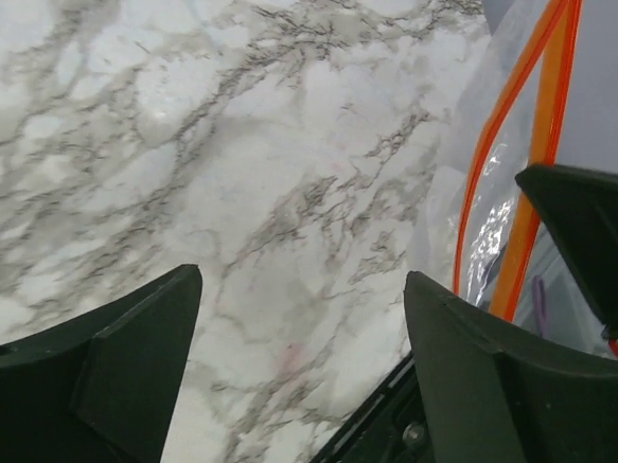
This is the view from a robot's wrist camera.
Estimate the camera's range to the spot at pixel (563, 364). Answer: 6.8 centimeters.
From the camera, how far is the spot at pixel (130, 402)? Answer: 9.8 centimeters.
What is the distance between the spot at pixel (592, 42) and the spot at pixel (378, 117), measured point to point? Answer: 27.3 centimeters.
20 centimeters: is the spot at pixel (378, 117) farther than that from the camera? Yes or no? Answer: Yes.
